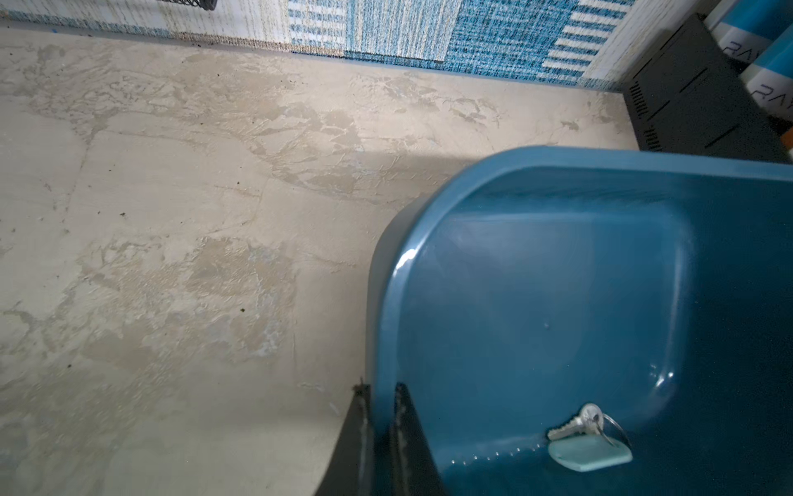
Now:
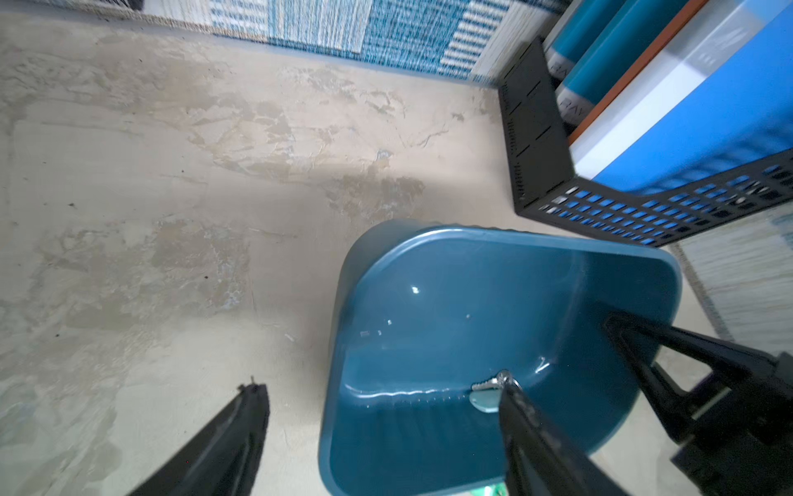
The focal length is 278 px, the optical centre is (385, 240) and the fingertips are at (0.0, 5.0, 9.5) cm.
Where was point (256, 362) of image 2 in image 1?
[287, 441]
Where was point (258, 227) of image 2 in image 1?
[311, 252]
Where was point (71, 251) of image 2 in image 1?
[109, 265]
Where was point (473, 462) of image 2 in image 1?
out of view
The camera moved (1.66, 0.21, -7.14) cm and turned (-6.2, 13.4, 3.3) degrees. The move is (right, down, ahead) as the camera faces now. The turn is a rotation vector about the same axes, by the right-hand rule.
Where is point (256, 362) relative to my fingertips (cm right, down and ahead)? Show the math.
In image 1: (287, 441)
Lens distortion: small
With the camera's turn undone = (287, 441) rotated by (6.2, -13.4, -3.3) degrees = (229, 424)
Parallax in y = 424 - 362 = 62 px
Pixels from centre = 424 - 240 = 184 px
Depth = (focal length * move down - pixels from centre * move ahead) / parallax = (278 * 0.21 - 184 * (-7.14)) / 62 = (58.38 - (-1313.76)) / 62 = 1372.14 / 62 = 22.1 cm
Right of the camera: about -10.2 cm
Down from the camera: about 9.1 cm
Offset = (right, down, depth) - fingertips = (-10.2, 9.1, 22.1) - (0.0, 5.0, 9.5) = (-10.2, 4.1, 12.6) cm
Between the fingers? no
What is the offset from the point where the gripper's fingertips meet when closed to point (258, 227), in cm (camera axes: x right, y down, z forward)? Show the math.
In image 1: (311, 252)
Lens distortion: small
With the camera's turn undone = (311, 252) rotated by (6.2, -13.4, -3.3) degrees = (235, 228)
Parallax in x = 235 - 258 = -23 px
Pixels from centre = 235 - 385 = -150 px
Depth = (focal length * move right - pixels from centre * move ahead) / parallax = (278 * 1.66 - (-150) * (-7.14)) / (-23) = (461.48 - 1071) / (-23) = -609.52 / (-23) = 26.5 cm
Right of the camera = (x - centre x) * depth / focal length = (258 - 385) * 26.5 / 278 = -12.1 cm
Down from the camera = (y - centre y) * depth / focal length = (227 - 240) * 26.5 / 278 = -1.2 cm
Offset = (right, down, depth) - fingertips = (-12.1, -1.2, 26.5) - (0.0, 5.0, 9.5) = (-12.1, -6.2, 17.0) cm
Between the fingers? no
